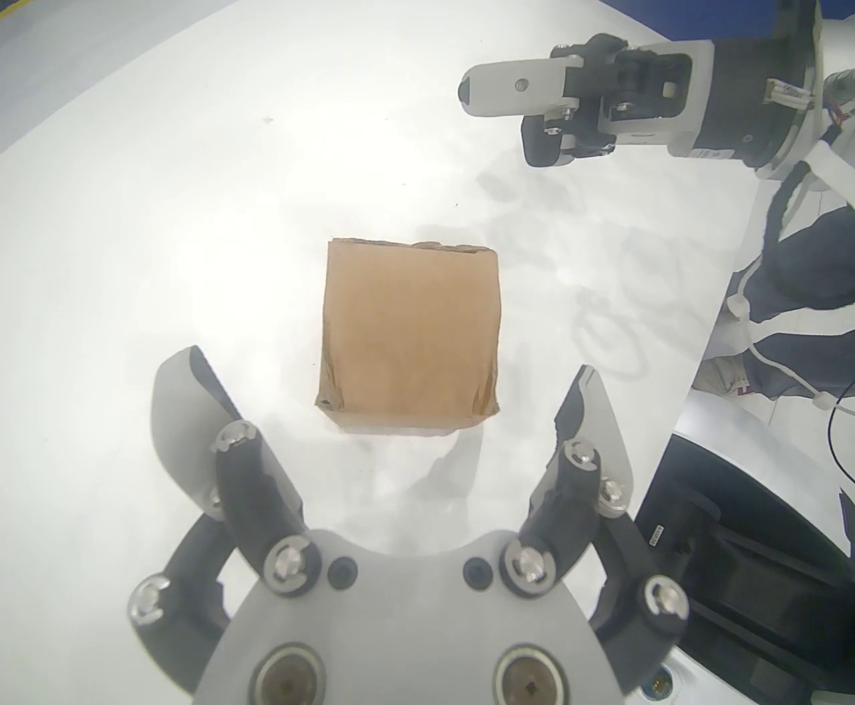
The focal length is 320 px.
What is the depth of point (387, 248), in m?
0.13
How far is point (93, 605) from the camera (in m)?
0.16
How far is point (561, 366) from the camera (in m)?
0.23
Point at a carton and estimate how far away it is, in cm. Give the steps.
Location: (407, 332)
Opposite edges: (322, 334), (498, 342)
Span in the image = √((498 − 322)² + (342 − 334)²) = 176 px
Actual span ≈ 6.8 cm
Distance = focal length × actual span / span in the image = 320 × 6.8 / 176 = 12.4 cm
